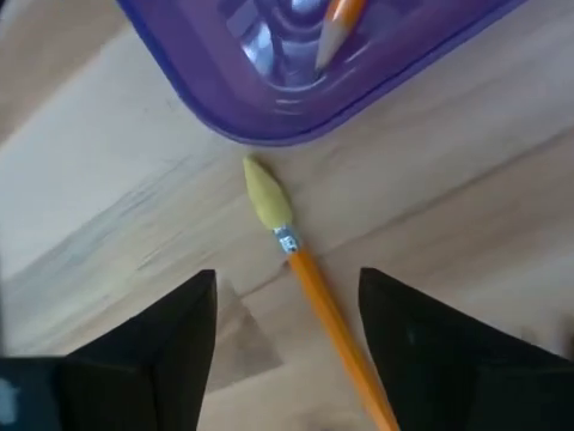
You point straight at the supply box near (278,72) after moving 0.2 inches left and 2.2 inches up.
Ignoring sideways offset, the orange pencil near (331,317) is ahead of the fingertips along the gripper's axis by 0.8 inches.
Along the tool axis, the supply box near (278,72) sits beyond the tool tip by 1.0 inches.
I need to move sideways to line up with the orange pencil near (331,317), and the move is 0.6 inches right.
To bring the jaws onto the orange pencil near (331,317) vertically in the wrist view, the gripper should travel 0.9 inches down.
